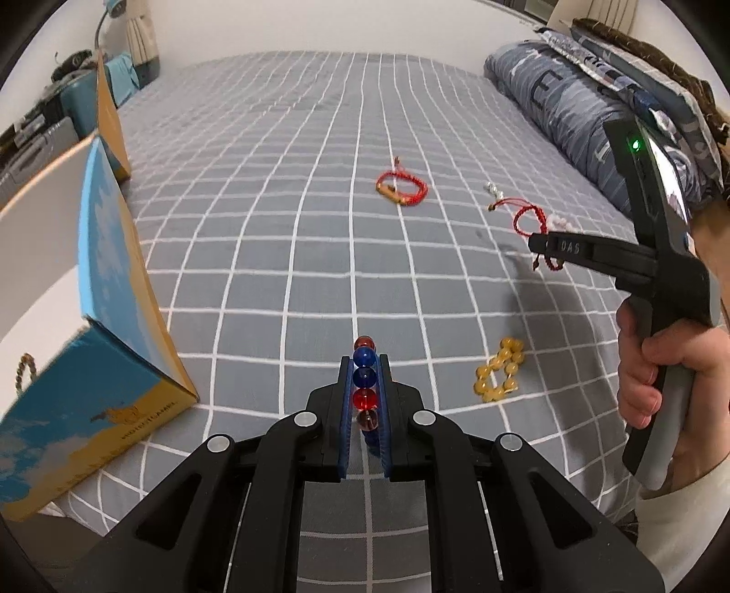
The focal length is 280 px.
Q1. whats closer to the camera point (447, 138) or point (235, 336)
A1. point (235, 336)

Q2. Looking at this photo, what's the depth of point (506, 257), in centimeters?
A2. 25.5 cm

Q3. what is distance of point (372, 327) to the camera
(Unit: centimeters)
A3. 19.7 cm

